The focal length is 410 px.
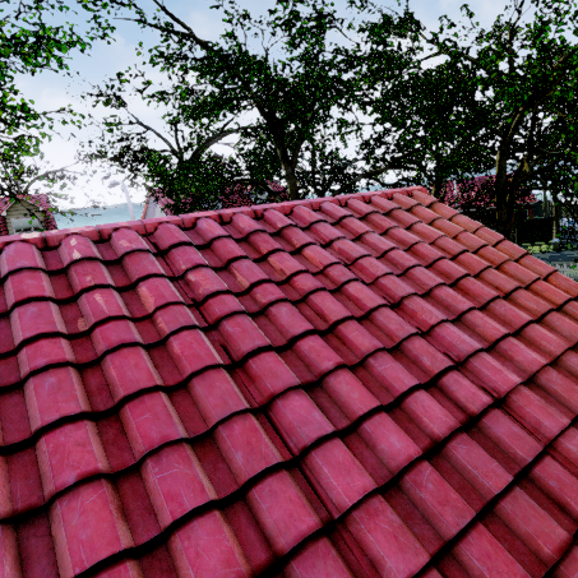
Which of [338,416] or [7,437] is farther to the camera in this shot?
[338,416]

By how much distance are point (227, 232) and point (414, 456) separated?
349 cm

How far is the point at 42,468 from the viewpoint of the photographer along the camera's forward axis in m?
2.75

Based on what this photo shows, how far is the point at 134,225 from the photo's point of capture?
5.05m

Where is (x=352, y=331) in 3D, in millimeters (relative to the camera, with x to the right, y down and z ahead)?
(652, 412, 4080)

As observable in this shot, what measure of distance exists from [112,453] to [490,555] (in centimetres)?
255

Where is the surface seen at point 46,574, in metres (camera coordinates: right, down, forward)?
(-1.25, 1.48, 2.37)

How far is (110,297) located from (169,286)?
1.74ft

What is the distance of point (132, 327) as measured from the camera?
3.74m

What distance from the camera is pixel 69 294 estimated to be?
4.05 m

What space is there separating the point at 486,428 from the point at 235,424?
2.14 metres

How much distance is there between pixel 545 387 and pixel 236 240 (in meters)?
3.86

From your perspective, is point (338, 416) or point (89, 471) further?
point (338, 416)

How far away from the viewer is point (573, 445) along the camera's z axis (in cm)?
341

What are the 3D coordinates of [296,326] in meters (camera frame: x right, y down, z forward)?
(0.09, 0.35, 3.99)

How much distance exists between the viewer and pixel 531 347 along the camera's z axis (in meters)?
4.47

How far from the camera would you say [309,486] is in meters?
2.92

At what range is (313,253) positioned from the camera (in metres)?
5.14

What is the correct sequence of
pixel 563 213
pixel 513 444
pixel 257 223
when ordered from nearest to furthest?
pixel 513 444, pixel 257 223, pixel 563 213

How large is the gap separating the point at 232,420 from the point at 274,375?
524 millimetres

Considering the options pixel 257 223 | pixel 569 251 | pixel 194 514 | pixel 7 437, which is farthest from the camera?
pixel 569 251

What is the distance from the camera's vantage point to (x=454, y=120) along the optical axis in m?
14.4
